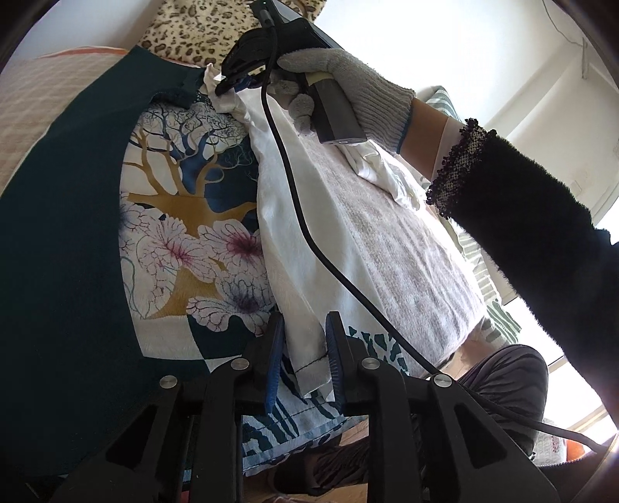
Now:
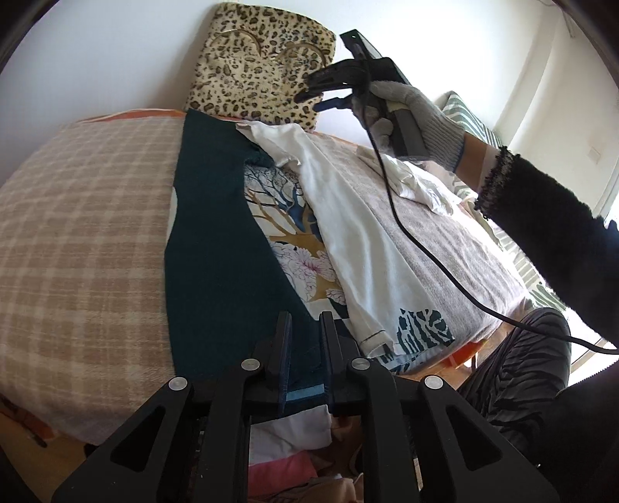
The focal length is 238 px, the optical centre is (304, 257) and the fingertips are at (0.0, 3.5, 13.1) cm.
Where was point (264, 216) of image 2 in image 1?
[141, 164]
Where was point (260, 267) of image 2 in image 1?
[89, 240]
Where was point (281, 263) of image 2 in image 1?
[126, 240]
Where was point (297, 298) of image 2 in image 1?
[125, 308]
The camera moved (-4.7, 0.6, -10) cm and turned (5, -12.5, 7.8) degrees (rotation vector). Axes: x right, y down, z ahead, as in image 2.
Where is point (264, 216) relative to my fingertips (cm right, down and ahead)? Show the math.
In image 1: (141, 164)
Lens distortion: too large to triangulate
Depth ≈ 25.8 cm
Right of the camera = (x − centre x) × depth / focal length = (264 − 304) × 25.8 / 238 = -4.3 cm
Down from the camera = (y − centre y) × depth / focal length = (216 − 257) × 25.8 / 238 = -4.4 cm
From the fingertips = (right, down, depth) − fingertips = (-4.3, -4.4, 25.8) − (0.0, 3.5, 13.1) = (-4.3, -7.9, 12.7) cm
Between the fingers? no
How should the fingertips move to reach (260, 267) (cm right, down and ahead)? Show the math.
In image 1: (89, 240)
Lens distortion: too large to triangulate
Depth ≈ 19.8 cm
Right of the camera = (x − centre x) × depth / focal length = (260 − 304) × 19.8 / 238 = -3.7 cm
Down from the camera = (y − centre y) × depth / focal length = (267 − 257) × 19.8 / 238 = 0.8 cm
From the fingertips = (right, down, depth) − fingertips = (-3.7, 0.8, 19.8) − (0.0, 3.5, 13.1) = (-3.7, -2.7, 6.7) cm
Between the fingers? no
